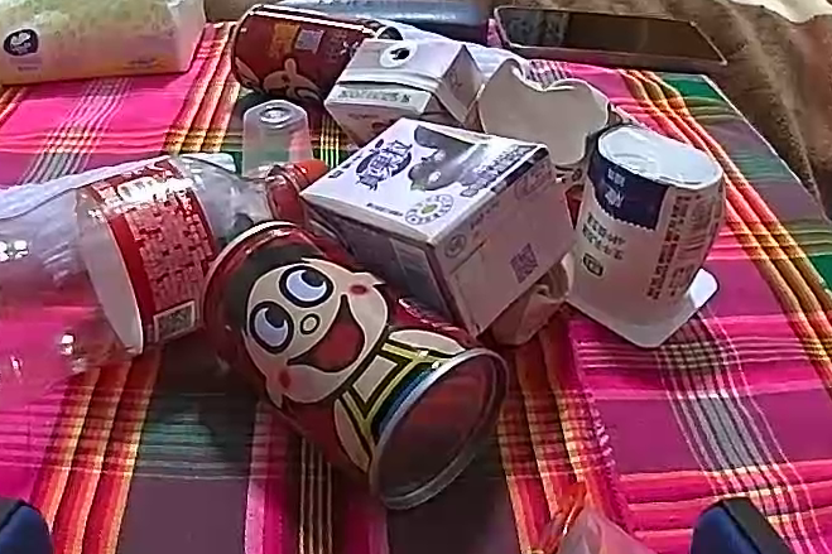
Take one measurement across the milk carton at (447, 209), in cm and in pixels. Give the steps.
True size ≈ 5.6 cm
Edge pixels: (385, 278), (512, 139)
Apparent size = √((512 − 385)² + (278 − 139)²) = 188 px
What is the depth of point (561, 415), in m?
0.24
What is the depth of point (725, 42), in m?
0.69
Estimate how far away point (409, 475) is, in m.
0.20
